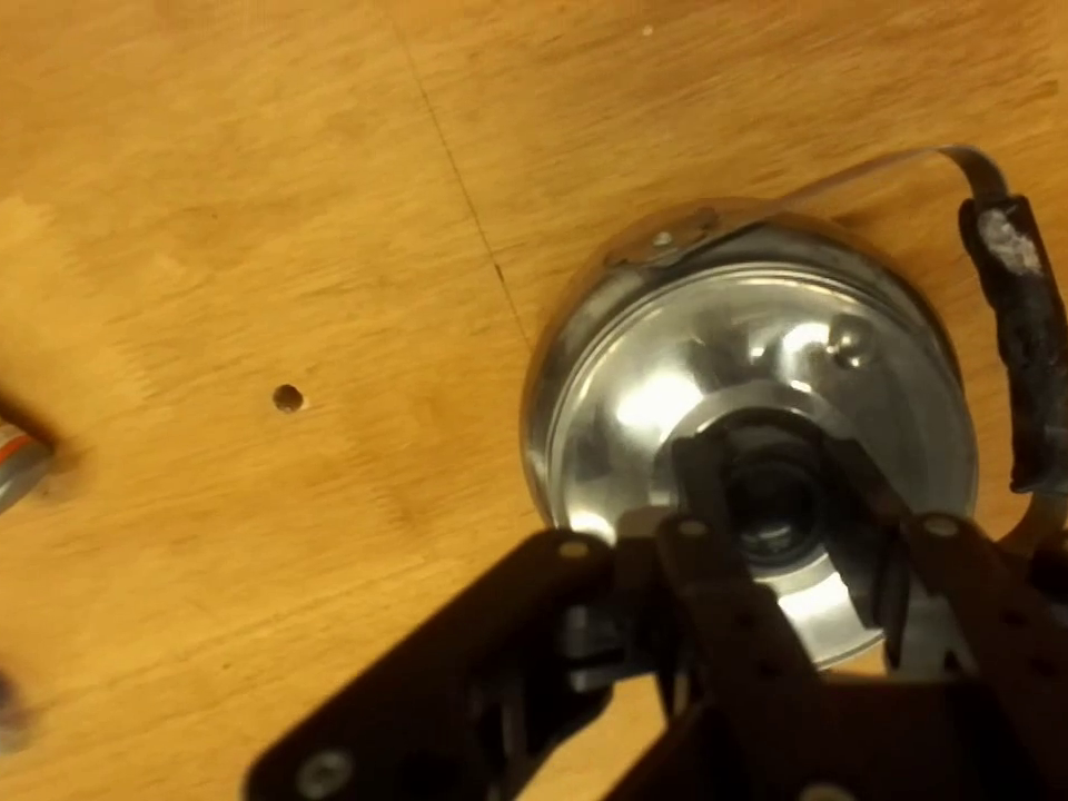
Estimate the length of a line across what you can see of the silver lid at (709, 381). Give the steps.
True size ≈ 9.7 cm
Edges: (526, 396), (952, 363)
Size in pixels = √((952 − 526)² + (396 − 363)²) = 427 px
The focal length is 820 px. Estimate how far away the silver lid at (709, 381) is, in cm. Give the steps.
Depth = focal length × true size / size in pixels = 820 × 9.7 / 427 = 18.6 cm
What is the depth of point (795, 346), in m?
0.178
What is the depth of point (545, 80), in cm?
23.0
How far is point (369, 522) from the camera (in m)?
0.277
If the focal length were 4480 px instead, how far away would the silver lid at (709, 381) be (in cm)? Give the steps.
Depth = focal length × true size / size in pixels = 4480 × 9.7 / 427 = 101.8 cm
